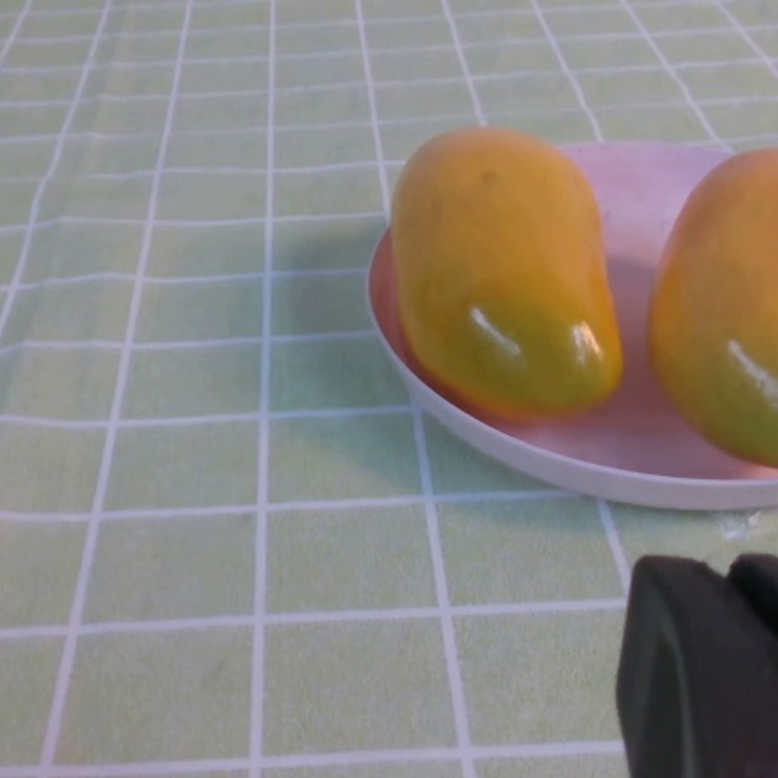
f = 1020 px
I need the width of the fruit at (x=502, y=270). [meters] Around 0.060 m across.
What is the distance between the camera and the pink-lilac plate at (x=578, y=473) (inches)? Roughly 10.8 in from the viewpoint.
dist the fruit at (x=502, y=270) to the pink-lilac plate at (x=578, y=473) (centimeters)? Estimated: 5.9 cm.
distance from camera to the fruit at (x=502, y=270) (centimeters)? Around 28.3 cm.
